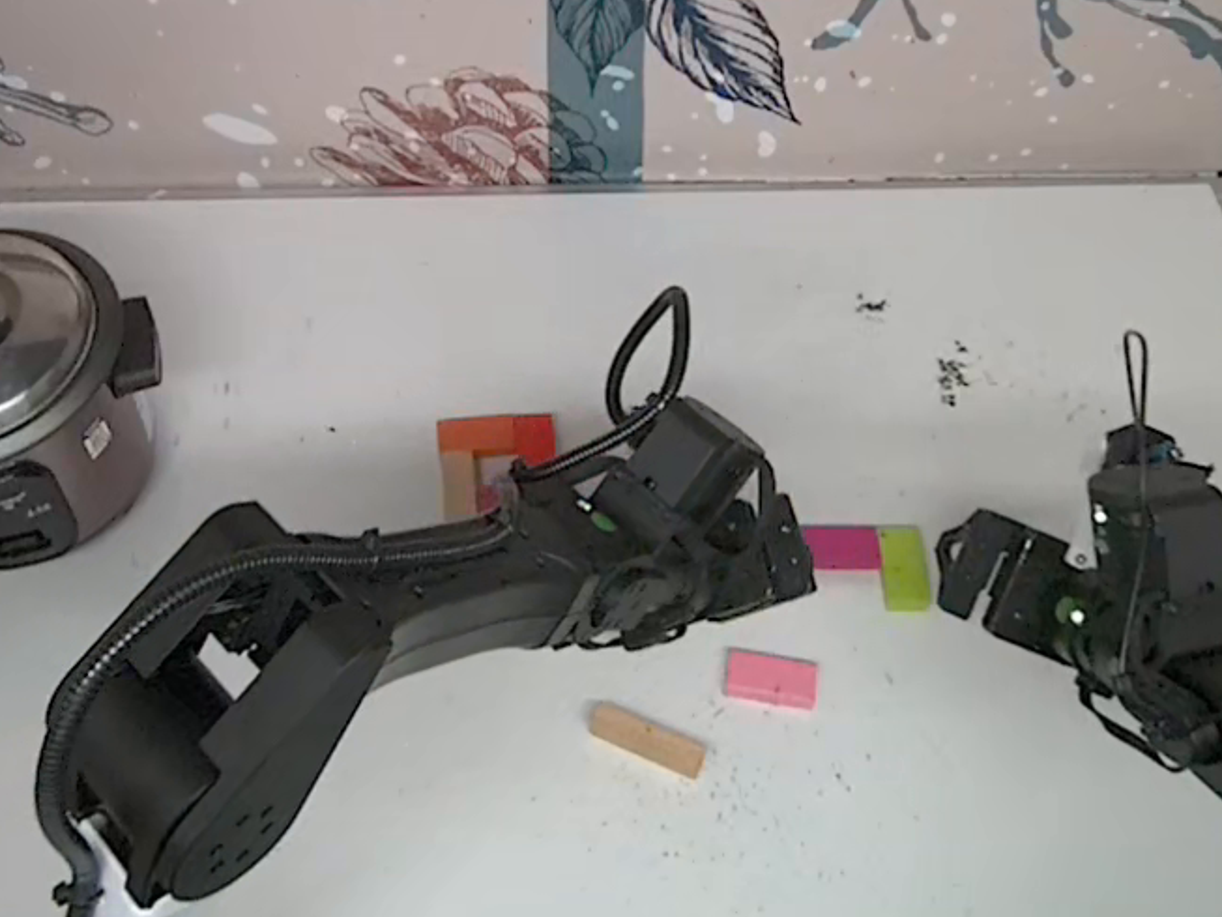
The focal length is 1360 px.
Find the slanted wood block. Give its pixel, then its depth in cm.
(620, 728), 90.6 cm
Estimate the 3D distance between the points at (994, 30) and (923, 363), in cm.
29.4
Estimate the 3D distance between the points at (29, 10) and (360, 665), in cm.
81.0
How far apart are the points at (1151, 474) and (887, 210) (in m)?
0.57
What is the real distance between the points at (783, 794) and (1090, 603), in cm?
25.4
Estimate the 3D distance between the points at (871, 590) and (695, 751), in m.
0.18
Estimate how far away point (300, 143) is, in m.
1.25
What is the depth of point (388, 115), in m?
1.23
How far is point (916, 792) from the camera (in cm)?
89.4
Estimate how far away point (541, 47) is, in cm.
117.4
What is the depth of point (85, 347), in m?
0.91
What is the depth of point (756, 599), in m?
0.84
